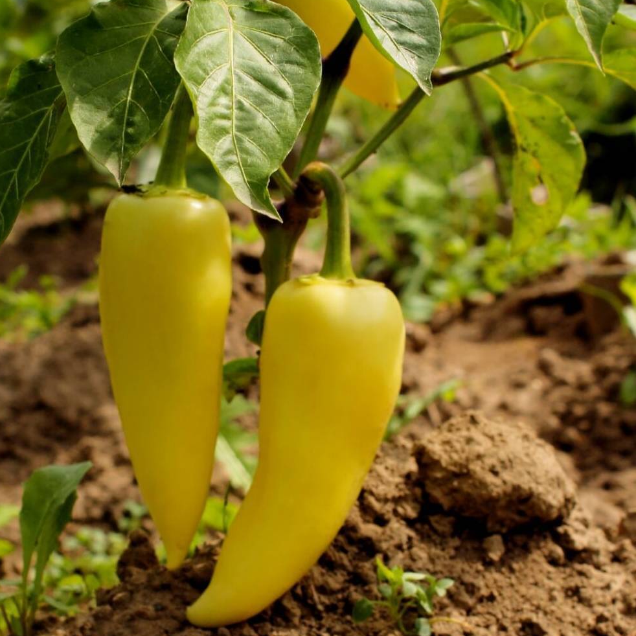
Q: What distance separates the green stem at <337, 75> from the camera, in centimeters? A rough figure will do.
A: 54
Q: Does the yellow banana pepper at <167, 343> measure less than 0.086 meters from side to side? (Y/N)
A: Y
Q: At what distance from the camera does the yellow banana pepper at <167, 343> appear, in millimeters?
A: 509
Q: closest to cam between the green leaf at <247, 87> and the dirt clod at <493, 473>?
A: green leaf
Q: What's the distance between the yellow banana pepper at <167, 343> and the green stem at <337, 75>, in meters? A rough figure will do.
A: 0.12
